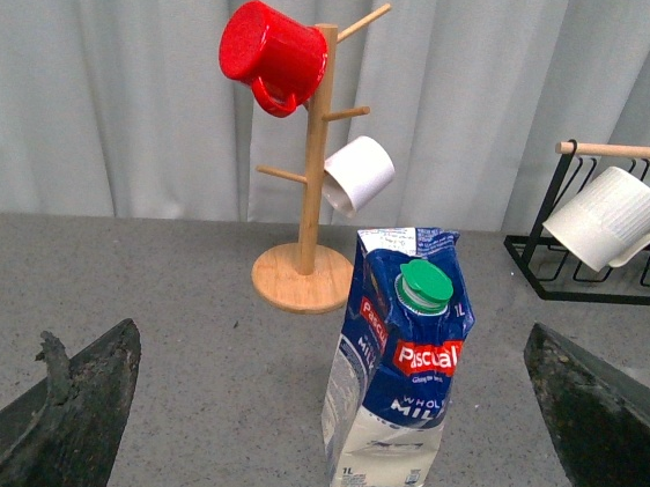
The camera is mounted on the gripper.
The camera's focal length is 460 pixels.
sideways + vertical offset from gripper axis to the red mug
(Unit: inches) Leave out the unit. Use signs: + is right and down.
(-0.9, -0.8)

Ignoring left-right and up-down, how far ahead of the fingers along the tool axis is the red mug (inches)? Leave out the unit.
12.7

